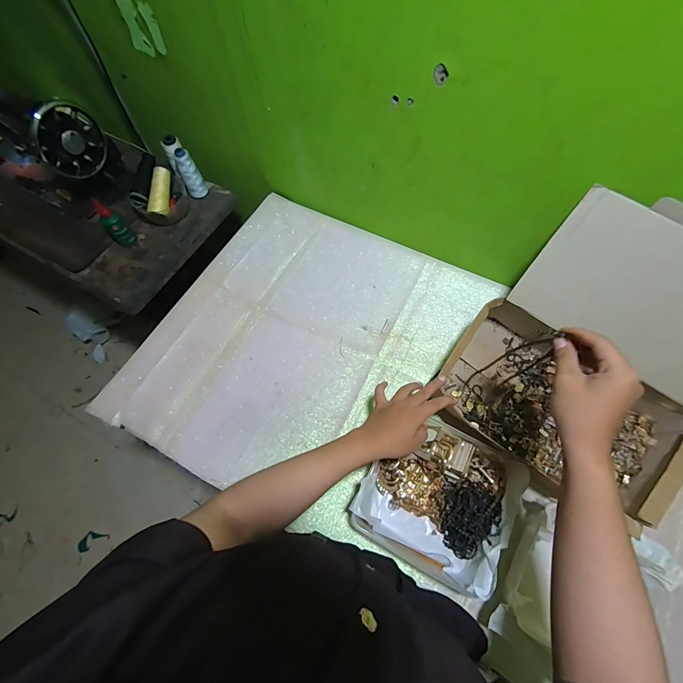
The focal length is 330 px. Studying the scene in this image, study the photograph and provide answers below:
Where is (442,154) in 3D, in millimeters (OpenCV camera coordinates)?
(164, -303, 538)

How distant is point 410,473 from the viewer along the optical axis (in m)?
0.514

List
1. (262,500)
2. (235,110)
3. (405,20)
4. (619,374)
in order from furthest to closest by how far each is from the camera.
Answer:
(235,110), (405,20), (262,500), (619,374)

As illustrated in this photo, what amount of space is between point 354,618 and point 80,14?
0.993 metres

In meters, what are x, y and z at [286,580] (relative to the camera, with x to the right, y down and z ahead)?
(-0.039, 0.168, 0.234)

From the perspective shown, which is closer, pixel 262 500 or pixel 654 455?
pixel 262 500

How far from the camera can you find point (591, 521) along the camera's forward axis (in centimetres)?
28.8

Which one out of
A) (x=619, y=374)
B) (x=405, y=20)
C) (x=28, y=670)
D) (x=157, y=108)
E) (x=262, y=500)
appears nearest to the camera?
(x=28, y=670)

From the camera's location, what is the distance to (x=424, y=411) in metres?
0.474

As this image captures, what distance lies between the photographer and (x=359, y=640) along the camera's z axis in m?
0.215

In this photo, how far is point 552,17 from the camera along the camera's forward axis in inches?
14.42

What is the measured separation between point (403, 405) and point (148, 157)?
30.45 inches

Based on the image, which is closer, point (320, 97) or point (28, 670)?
point (28, 670)

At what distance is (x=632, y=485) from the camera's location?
0.495m

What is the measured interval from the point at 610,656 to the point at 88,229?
1.025 metres

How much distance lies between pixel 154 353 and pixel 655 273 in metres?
0.822

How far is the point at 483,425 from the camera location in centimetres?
55.6

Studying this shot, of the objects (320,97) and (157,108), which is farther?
(157,108)

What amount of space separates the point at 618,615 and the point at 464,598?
11.06 inches

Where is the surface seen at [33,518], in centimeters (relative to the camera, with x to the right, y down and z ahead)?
(-107.4, 61.8, 116.4)

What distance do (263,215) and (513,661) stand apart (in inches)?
34.55

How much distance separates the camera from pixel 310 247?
750 mm

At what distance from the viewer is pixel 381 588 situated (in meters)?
0.276
